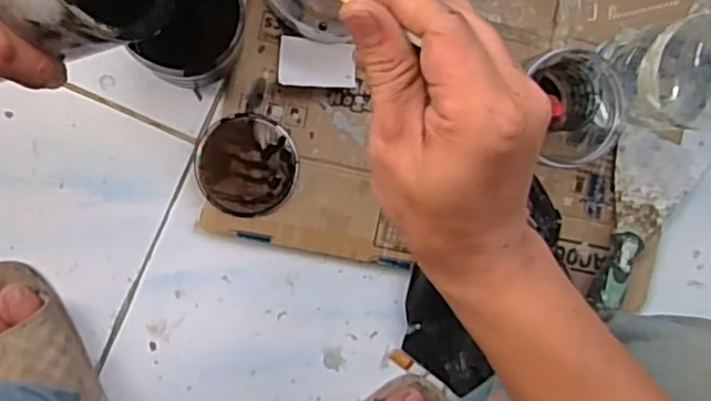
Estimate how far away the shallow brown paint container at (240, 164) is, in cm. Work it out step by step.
Opposite edges: (246, 112), (246, 217)
True size ≈ 8.9 cm
Size in the image = 217 - 112 = 105 px
Focal length ≈ 690 px
Depth = focal length × true size / size in the image = 690 × 8.9 / 105 = 58.5 cm
